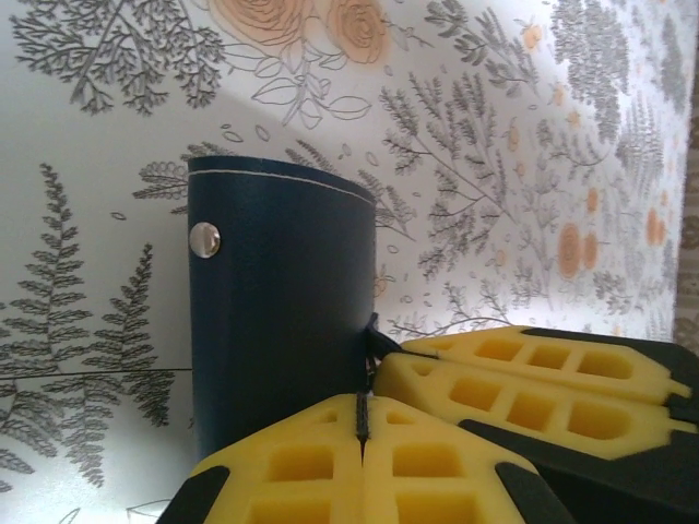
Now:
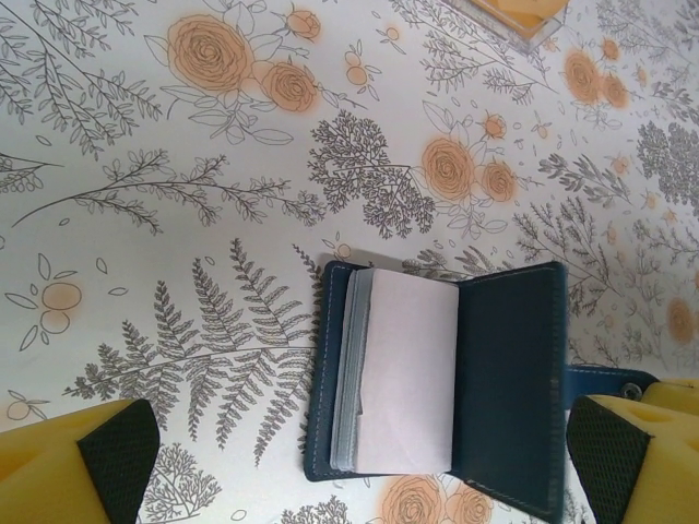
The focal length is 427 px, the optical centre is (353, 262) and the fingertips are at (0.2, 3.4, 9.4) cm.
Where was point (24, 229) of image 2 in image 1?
out of view
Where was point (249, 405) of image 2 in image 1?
out of view
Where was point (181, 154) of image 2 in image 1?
out of view
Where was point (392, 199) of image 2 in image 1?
[109, 17]
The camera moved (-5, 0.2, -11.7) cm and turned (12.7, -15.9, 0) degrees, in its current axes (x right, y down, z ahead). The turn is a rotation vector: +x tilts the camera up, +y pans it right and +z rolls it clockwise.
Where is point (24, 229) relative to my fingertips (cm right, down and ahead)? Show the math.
In image 1: out of view, so can't triangulate
Depth ~ 16.3 cm
Right of the camera = (x - centre x) * depth / focal length = (24 - 353) * 16.3 / 427 = -12.6 cm
Down from the camera = (y - centre y) * depth / focal length = (229 - 262) * 16.3 / 427 = -1.3 cm
From the fingertips = (right, down, depth) - fingertips = (-12.6, -1.3, 16.3) - (0.2, 3.4, 9.4) = (-12.8, -4.7, 6.9) cm
Would closing now pinch that exact spot? no
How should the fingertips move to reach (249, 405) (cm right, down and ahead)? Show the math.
In image 1: out of view, so can't triangulate
Depth ~ 19.2 cm
Right of the camera = (x - centre x) * depth / focal length = (249 - 353) * 19.2 / 427 = -4.7 cm
Down from the camera = (y - centre y) * depth / focal length = (405 - 262) * 19.2 / 427 = 6.4 cm
From the fingertips = (right, down, depth) - fingertips = (-4.7, 6.4, 19.2) - (0.2, 3.4, 9.4) = (-4.9, 3.0, 9.8) cm
Would closing now pinch that exact spot? no
